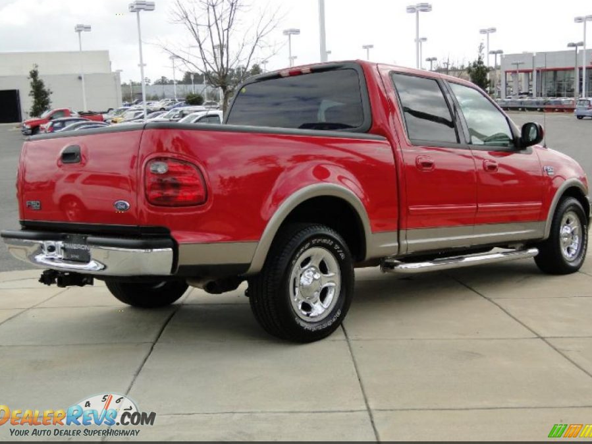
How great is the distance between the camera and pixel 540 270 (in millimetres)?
7628

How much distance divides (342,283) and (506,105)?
67214mm

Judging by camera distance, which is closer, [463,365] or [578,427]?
[578,427]

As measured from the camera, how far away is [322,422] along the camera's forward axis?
3.72 metres

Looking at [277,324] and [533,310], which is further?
[533,310]

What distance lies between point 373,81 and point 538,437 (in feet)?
10.1

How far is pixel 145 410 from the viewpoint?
3905 mm

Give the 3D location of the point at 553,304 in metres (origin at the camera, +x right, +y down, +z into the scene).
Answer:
(2.19, 0.70, 6.14)

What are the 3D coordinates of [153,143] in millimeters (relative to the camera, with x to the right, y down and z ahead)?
(-837, -457, 4241)

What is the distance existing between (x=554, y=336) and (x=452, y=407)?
166 cm

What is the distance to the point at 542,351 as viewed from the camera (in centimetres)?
485

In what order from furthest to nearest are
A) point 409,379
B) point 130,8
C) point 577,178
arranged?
1. point 130,8
2. point 577,178
3. point 409,379

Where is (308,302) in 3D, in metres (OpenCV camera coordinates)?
(0.09, 0.56, 4.99)

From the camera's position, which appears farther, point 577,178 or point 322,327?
point 577,178

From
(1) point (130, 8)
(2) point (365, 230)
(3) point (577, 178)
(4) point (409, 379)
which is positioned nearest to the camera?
(4) point (409, 379)

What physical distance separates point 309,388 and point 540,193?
371 cm

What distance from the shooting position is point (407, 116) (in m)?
5.85

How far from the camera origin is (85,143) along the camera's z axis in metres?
4.62

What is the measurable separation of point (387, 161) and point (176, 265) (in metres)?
1.93

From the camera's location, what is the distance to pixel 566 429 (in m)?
3.64

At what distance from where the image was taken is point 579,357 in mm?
4728

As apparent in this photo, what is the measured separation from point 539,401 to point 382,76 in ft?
9.42

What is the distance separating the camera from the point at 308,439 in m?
3.53
